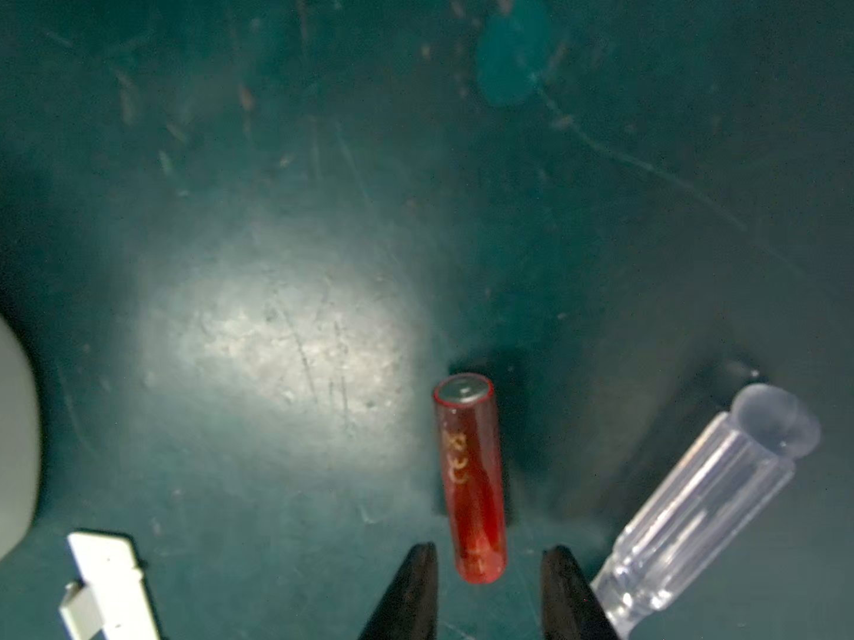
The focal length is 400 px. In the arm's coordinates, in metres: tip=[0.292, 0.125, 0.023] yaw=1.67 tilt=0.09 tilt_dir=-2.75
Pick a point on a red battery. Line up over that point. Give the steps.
Red battery: at (469, 476)
Where the gripper would land: (479, 560)
Gap right in the picture ≈ -0.003 m
Gap up in the picture ≈ 0.023 m
Picture right, in the arm's axes = (cos(yaw), sin(yaw)) = (cos(1.67), sin(1.67)) = (-0.099, 0.995)
Picture up, in the arm's axes = (-sin(yaw), cos(yaw)) = (-0.995, -0.099)
Move = gap right × picture right + gap up × picture up = -0.003 × (-0.099, 0.995) + 0.023 × (-0.995, -0.099) = (-0.023, -0.005) m
Goal = tip + move = (0.292, 0.125) + (-0.023, -0.005) = (0.269, 0.120) m
Length of the move = √((-0.023)² + (-0.005)²) = 0.024 m
Already lined up (within 0.02 m)? 0.024 ≥ 0.02, so no
